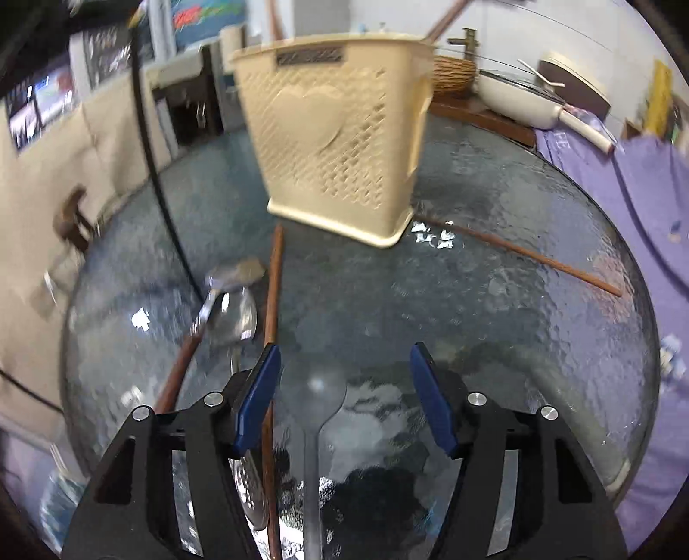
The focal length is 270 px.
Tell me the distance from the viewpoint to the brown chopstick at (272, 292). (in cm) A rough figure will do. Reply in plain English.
I'd say 18 cm.

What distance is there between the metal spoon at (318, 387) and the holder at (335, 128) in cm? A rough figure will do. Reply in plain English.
approx 16 cm

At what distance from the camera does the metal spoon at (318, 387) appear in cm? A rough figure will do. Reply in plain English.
Around 14 cm.

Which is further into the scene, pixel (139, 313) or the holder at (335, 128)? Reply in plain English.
pixel (139, 313)

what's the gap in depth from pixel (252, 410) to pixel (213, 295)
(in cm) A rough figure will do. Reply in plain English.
About 9 cm further away.

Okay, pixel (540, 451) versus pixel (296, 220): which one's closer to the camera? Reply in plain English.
Pixel (540, 451) is closer to the camera.

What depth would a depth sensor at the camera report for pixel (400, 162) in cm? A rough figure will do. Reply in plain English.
16 cm or so.

